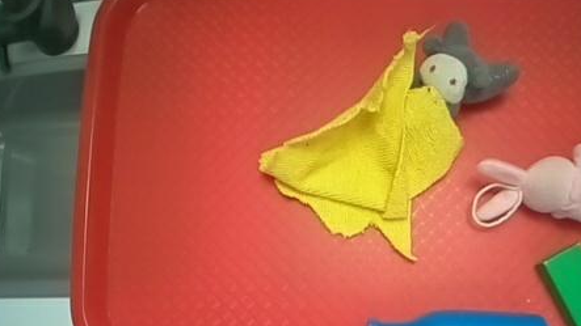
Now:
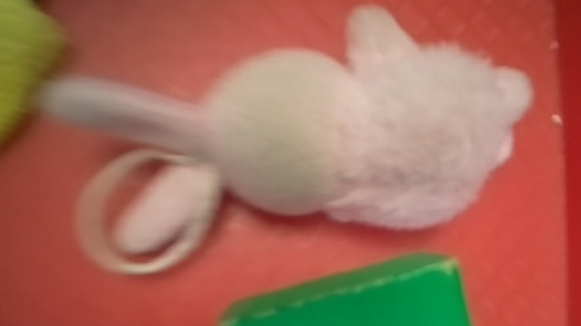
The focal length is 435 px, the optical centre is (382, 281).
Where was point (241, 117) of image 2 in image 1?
[541, 177]
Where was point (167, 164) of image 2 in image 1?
[503, 189]
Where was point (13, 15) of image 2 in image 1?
[458, 138]
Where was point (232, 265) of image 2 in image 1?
[516, 231]
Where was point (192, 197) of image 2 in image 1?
[513, 203]
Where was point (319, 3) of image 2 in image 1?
[551, 132]
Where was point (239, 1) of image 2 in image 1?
[521, 132]
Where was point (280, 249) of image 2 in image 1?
[533, 226]
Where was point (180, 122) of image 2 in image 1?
[519, 178]
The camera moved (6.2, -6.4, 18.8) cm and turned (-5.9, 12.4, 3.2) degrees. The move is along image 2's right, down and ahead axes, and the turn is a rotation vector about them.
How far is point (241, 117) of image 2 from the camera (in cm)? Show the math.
Same point in image 1: (541, 177)
Lens distortion: small
Corrected for the turn = (541, 177) rotated by (5.9, -12.4, -3.2) degrees = (437, 129)
Shift in x = 437 - 241 = 196 px
Pixels from centre = 437 - 382 = 55 px
Depth = (focal length * move right - pixels from centre * move ahead) / shift = (435 * 6.2 - 55 * 18.8) / 196 = (2697 - 1034) / 196 = 1663 / 196 = 8.5 cm
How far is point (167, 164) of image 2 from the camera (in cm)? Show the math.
Same point in image 1: (503, 189)
Lens distortion: too large to triangulate
Depth: about 9.9 cm
